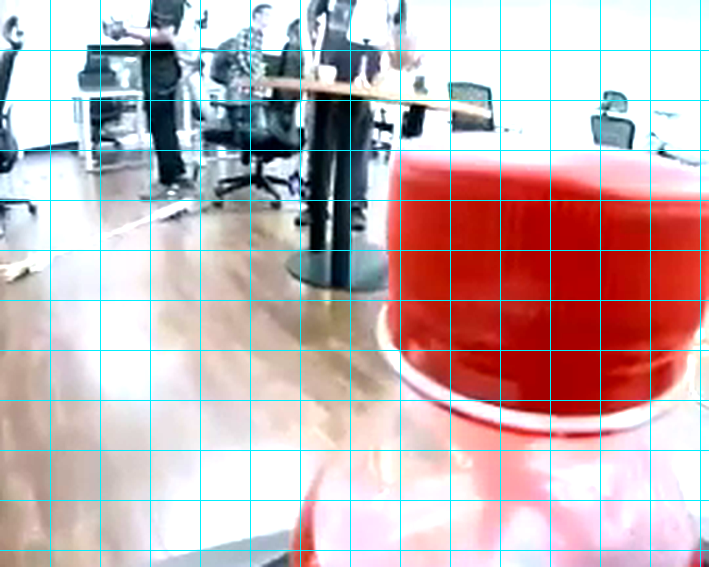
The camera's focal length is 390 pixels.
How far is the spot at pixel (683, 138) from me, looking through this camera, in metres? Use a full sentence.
The distance from the camera to the spot at pixel (683, 138) is 2.90 m.
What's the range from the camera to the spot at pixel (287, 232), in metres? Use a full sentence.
Measured from the camera, the spot at pixel (287, 232) is 2.20 m away.
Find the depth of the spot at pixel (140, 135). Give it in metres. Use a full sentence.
The camera sees the spot at pixel (140, 135) at a depth of 4.46 m.
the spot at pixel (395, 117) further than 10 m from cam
No
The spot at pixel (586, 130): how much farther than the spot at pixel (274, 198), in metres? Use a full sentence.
With the spot at pixel (274, 198) set to zero depth, the spot at pixel (586, 130) sits at 1.01 m.
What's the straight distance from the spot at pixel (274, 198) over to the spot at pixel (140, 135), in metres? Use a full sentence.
Going straight from the spot at pixel (274, 198) to the spot at pixel (140, 135) covers 2.86 m.
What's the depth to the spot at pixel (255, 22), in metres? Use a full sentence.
The distance from the camera to the spot at pixel (255, 22) is 3.33 m.
